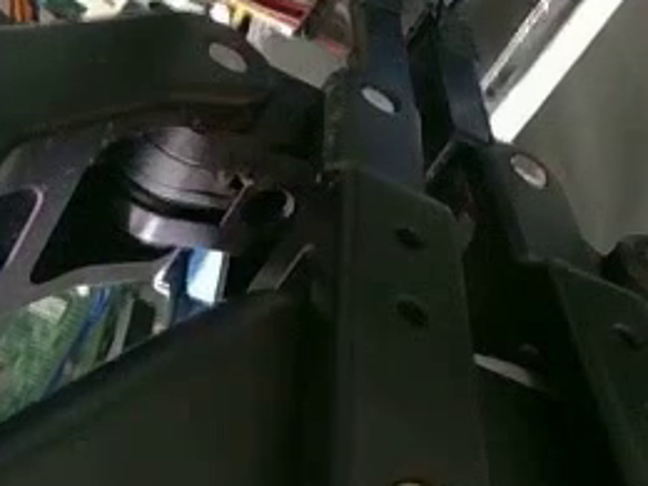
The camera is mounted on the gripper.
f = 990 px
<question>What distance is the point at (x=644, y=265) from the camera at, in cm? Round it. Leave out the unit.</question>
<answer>12</answer>
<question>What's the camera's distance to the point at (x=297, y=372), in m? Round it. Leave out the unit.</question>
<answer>0.08</answer>
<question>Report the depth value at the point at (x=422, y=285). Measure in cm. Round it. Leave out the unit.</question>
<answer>9</answer>
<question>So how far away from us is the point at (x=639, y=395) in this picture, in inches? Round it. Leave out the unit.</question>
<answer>3</answer>
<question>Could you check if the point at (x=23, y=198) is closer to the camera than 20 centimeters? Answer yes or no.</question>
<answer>Yes</answer>
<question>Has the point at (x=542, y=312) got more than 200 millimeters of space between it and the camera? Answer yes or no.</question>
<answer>No</answer>
